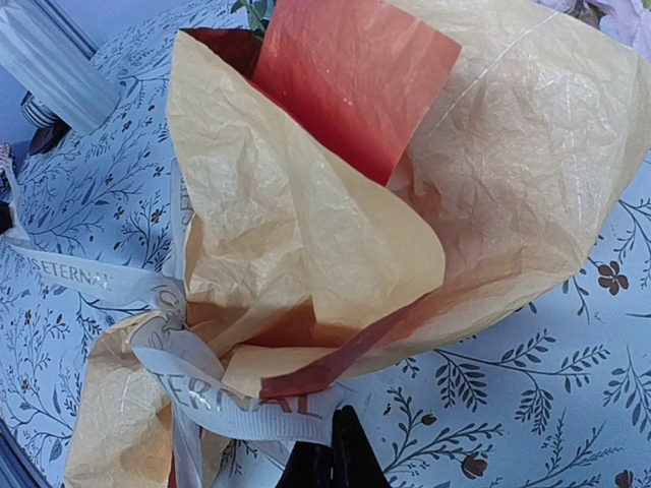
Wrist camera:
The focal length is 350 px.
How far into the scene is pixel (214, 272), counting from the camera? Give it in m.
0.141m.

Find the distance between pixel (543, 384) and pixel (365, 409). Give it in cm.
8.6cm.

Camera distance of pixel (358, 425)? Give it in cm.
7.9cm.

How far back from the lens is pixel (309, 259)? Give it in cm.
11.2cm.

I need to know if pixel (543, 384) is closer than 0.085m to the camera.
Nope.

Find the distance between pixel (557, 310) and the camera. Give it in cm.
14.1cm.

